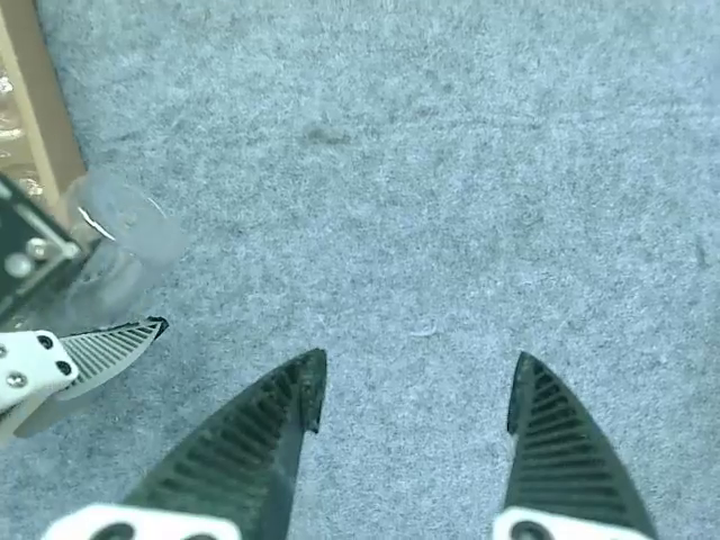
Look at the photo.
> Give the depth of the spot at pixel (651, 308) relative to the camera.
About 0.281 m.
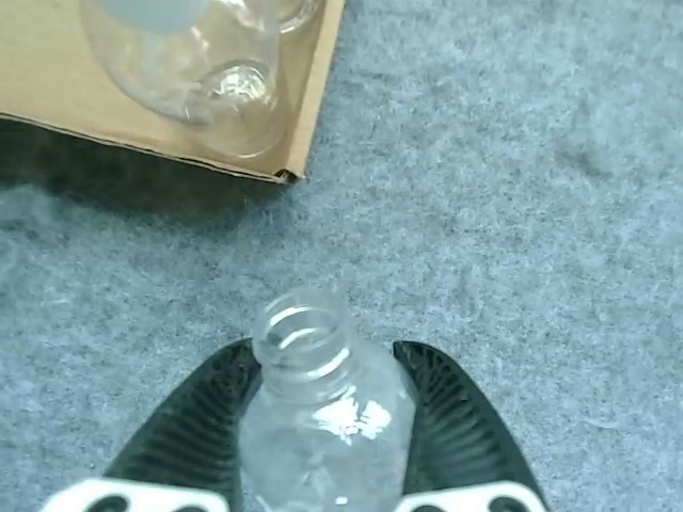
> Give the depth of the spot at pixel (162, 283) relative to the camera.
About 0.190 m.
